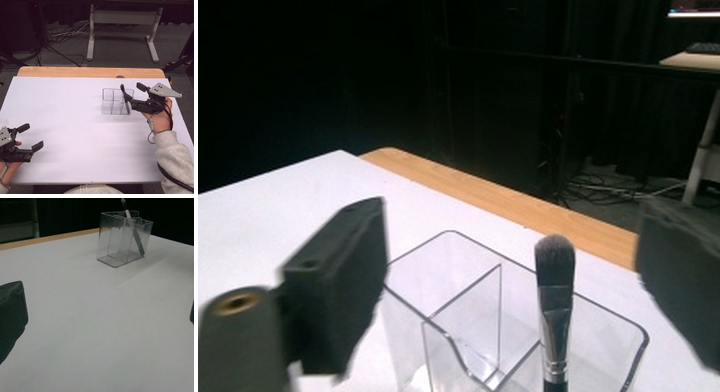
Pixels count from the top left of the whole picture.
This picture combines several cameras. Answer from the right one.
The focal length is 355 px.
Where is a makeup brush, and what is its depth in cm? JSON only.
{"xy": [554, 319], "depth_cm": 17.1}
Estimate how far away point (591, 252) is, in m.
0.397
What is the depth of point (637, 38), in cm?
169.6
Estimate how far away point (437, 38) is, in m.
1.329
